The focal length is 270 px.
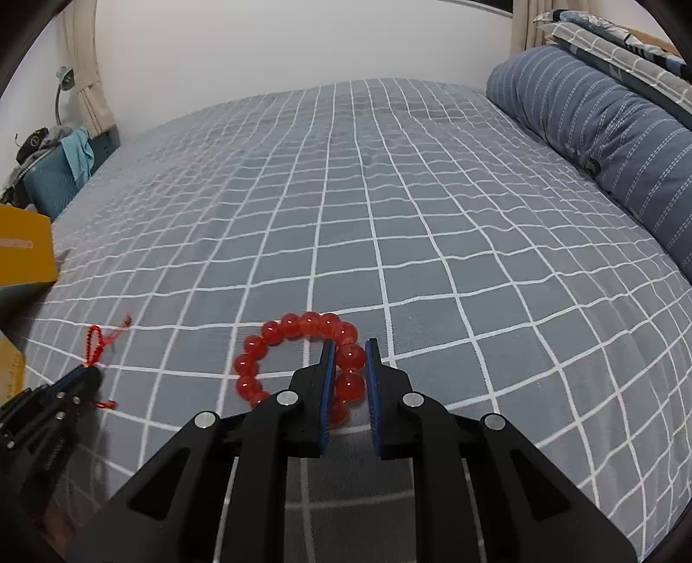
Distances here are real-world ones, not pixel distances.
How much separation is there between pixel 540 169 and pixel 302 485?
539mm

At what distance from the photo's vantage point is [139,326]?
0.161 m

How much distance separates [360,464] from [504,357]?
9.7 centimetres

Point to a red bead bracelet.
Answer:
(299, 329)

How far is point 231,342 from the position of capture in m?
0.153

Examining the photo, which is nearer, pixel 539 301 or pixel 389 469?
pixel 389 469

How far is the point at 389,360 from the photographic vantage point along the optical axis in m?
0.139

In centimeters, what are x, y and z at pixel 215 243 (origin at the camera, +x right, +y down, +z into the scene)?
(-13.5, -3.8, 23.6)

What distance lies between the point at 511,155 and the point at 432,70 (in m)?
0.588

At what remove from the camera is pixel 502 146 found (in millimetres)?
427

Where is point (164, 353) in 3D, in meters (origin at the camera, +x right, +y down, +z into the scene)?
(-0.129, 0.048, 0.145)

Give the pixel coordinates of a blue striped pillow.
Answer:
[606, 126]

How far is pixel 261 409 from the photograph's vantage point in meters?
0.068

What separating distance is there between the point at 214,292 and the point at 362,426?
14.6 centimetres

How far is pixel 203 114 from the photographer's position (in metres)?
0.666

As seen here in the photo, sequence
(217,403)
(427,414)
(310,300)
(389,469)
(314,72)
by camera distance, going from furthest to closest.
(314,72)
(310,300)
(217,403)
(389,469)
(427,414)

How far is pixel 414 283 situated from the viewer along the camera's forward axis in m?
0.180

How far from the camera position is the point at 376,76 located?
2.350 feet

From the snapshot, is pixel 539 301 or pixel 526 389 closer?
pixel 526 389
